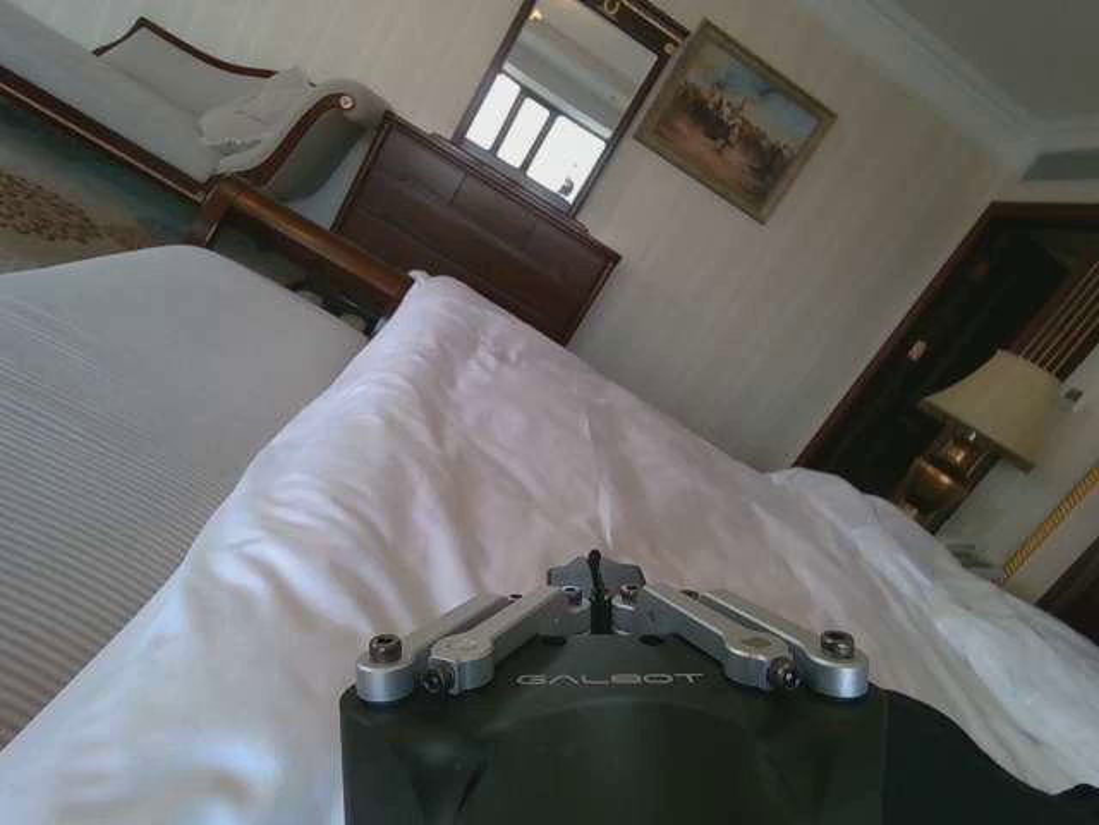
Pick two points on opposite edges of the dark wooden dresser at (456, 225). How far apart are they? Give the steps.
Real size ≈ 113.9 cm
Endpoints: (361, 167), (587, 306)
Size in pixels = √((587 − 361)² + (306 − 167)²) = 265 px
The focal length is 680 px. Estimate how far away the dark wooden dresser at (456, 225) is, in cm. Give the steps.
Depth = focal length × real size / size in pixels = 680 × 113.9 / 265 = 292.3 cm
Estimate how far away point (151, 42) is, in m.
2.987
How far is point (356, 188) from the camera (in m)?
2.859
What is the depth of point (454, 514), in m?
0.588
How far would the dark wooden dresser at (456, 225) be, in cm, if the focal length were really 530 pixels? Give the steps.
Depth = focal length × real size / size in pixels = 530 × 113.9 / 265 = 227.8 cm
